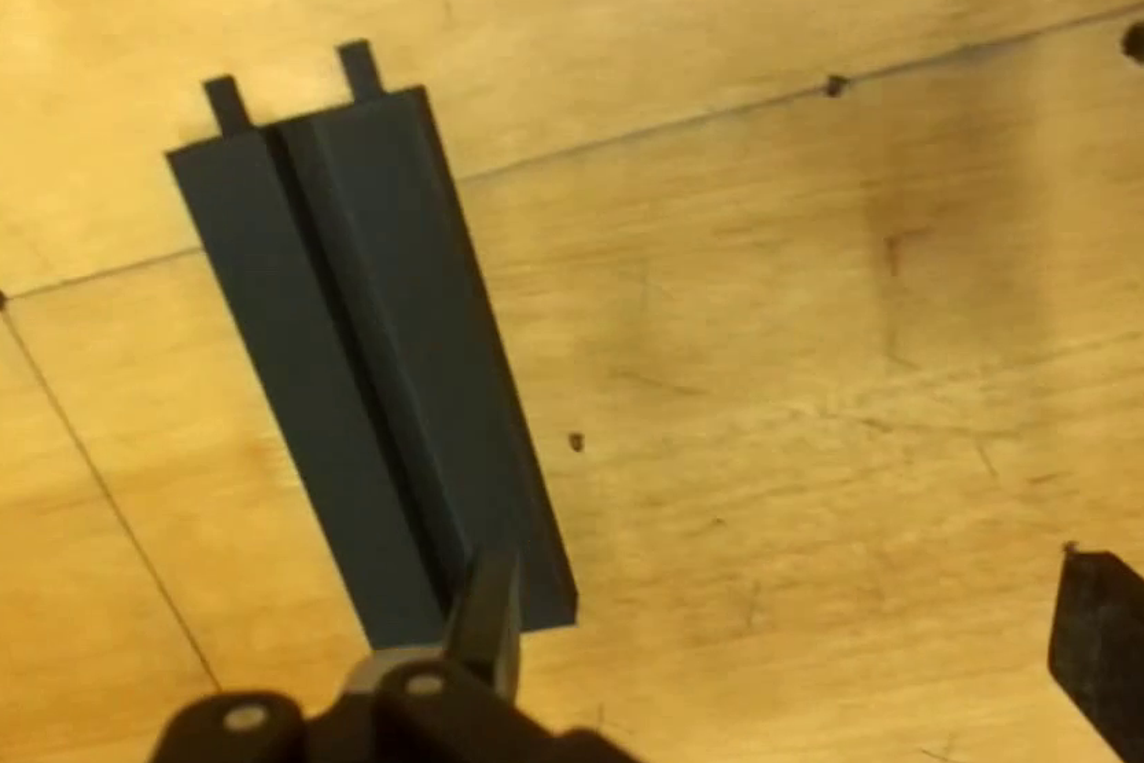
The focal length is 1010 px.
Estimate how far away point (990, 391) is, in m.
0.270
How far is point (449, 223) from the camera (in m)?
0.250
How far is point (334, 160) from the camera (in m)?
0.247
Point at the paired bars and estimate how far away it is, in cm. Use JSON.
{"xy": [430, 358], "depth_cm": 26.4}
